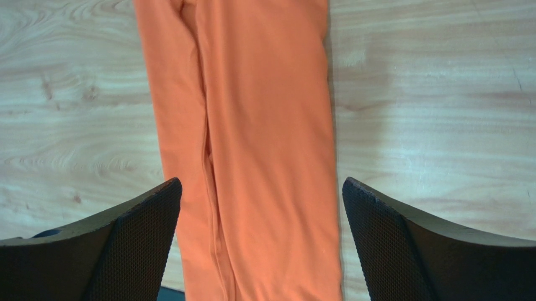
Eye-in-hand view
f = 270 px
Prompt: Which direction and how far sideways to align the fingertips with the fabric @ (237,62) in m? No need to be exact.
Response: left 0.03 meters

Prompt: Looking down the gripper's axis, how far ahead of the tips is the fabric in m? No need to be exact.
Response: 0.16 meters

